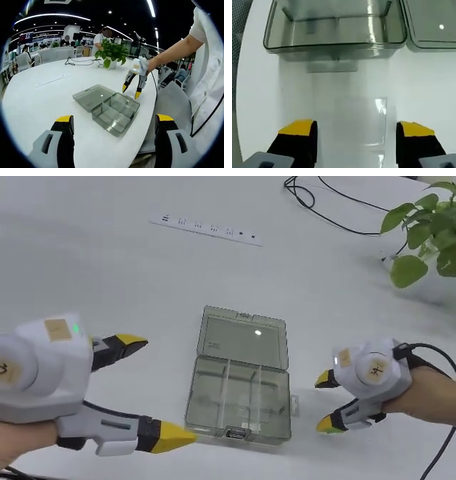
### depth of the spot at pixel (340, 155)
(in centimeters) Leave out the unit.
13.8

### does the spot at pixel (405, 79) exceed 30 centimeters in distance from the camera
No

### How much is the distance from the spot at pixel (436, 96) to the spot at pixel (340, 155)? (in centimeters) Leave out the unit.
11.6

